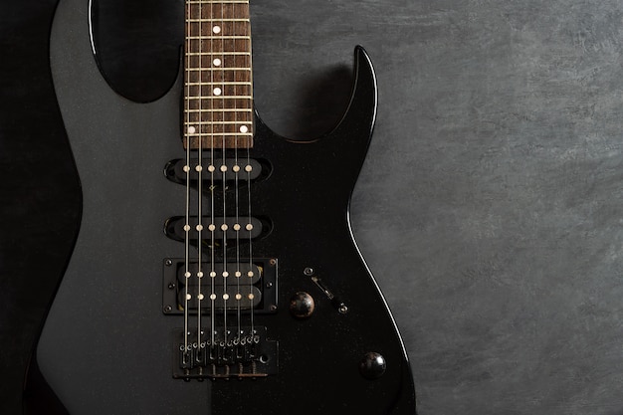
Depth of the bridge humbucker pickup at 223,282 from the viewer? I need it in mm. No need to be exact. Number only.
921
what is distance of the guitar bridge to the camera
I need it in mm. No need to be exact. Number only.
907
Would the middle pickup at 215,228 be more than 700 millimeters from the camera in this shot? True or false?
True.
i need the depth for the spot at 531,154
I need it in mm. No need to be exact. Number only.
1084
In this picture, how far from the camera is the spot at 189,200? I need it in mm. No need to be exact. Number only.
933
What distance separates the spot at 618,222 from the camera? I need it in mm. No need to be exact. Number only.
1084
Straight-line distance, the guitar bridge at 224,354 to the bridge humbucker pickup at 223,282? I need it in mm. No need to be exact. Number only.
59
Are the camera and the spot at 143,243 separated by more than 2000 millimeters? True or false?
False.
